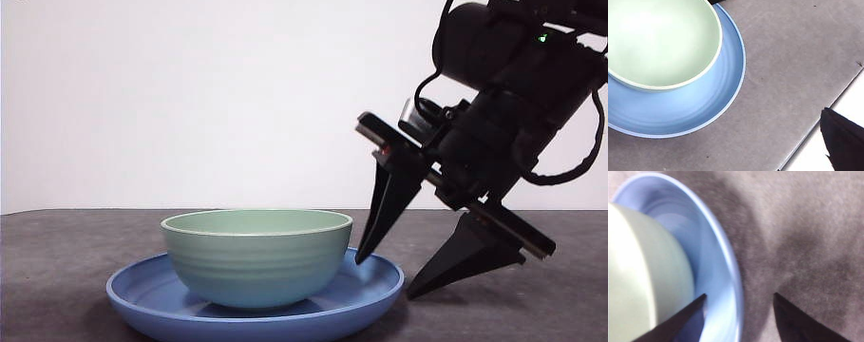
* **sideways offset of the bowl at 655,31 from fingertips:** left 68 millimetres
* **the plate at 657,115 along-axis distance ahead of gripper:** 171 millimetres
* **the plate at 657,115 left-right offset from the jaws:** left 56 millimetres
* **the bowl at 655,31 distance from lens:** 374 millimetres
